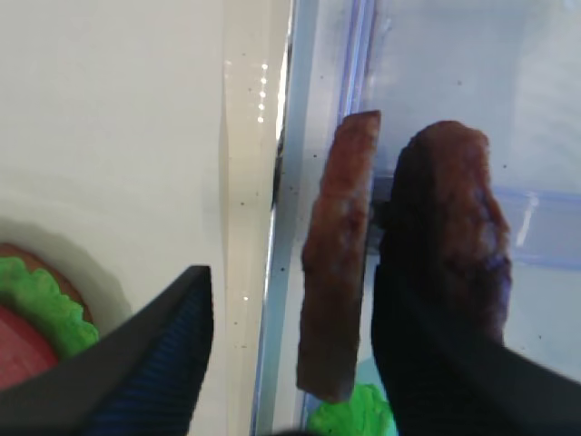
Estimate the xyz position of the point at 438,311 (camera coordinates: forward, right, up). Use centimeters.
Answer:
(9.3, 3.1, -2.2)

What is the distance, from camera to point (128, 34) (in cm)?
18.0

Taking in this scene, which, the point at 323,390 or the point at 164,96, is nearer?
the point at 323,390

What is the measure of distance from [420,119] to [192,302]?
5.00 inches

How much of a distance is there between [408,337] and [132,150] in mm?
147

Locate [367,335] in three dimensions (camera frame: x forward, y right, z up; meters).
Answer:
(0.218, 0.036, -0.064)

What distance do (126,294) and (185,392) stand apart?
0.129 meters

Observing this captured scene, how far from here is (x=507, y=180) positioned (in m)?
0.189

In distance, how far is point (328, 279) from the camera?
0.332 ft

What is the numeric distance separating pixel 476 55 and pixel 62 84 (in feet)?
0.553

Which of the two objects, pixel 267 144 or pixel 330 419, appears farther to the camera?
pixel 330 419

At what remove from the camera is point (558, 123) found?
0.595 feet

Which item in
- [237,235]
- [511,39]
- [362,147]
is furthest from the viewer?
[237,235]

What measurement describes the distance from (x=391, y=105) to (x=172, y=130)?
0.305 ft

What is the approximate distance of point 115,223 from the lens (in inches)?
7.99

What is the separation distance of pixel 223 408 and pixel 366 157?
175mm

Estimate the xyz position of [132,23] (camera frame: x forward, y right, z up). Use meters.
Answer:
(0.178, -0.064, 0.072)

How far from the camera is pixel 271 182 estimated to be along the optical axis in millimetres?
195

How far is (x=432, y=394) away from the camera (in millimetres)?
78

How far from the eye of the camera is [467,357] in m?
0.074

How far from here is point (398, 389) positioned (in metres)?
0.100

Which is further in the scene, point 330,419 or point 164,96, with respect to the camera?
point 330,419

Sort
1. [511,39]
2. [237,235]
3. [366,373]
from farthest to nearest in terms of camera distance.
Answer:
1. [366,373]
2. [237,235]
3. [511,39]
